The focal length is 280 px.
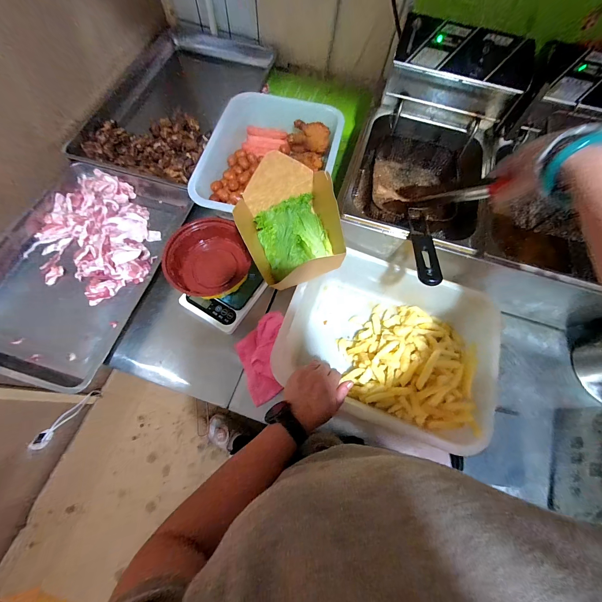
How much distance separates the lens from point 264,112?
0.724 metres

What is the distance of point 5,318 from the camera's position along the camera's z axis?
1.978ft

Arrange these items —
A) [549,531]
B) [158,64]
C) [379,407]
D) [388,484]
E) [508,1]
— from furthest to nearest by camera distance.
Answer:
[158,64], [508,1], [379,407], [388,484], [549,531]

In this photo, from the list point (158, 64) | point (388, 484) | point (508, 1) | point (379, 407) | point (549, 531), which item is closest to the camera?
point (549, 531)

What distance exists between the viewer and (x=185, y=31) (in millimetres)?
873

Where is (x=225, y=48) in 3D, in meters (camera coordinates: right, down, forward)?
(-0.250, -0.834, 0.922)

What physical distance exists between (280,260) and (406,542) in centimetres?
43.5

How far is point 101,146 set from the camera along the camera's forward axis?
721 mm

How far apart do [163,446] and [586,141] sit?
1571mm

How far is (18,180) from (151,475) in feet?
3.939

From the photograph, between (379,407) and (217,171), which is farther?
(217,171)

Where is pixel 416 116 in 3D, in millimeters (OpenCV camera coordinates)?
(259, -414, 625)

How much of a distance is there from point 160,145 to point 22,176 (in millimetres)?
308

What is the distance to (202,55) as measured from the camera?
36.45 inches

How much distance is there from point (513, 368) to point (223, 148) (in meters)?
0.821

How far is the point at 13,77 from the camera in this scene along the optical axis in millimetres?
607

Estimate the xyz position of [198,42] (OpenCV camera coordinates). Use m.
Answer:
(-0.332, -0.835, 0.899)

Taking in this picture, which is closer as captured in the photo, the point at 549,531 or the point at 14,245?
the point at 549,531

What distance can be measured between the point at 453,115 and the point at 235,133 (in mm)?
512

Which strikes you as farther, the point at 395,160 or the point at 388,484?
the point at 395,160

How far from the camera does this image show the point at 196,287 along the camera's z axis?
1.980 feet

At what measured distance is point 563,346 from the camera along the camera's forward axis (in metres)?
0.601

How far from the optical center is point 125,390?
123.0 cm
